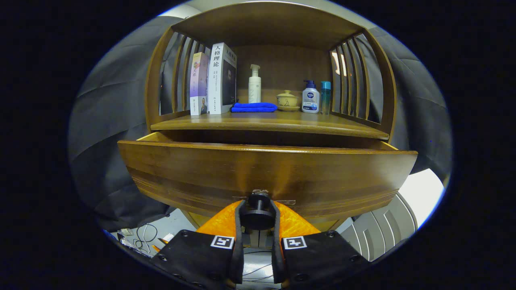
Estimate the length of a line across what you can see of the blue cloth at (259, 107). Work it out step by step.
Real span: about 13.0 cm
Edges: (232, 107), (277, 107)
Span in the image = 277 - 232 = 45 px
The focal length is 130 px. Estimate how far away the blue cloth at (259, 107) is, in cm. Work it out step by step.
Depth = focal length * real span / span in the image = 130 * 13.0 / 45 = 37.6 cm
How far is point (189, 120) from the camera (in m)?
0.246
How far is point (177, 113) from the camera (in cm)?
31.6
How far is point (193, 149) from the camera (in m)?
0.119
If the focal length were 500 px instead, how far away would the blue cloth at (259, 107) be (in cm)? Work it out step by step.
Depth = focal length * real span / span in the image = 500 * 13.0 / 45 = 144.4 cm
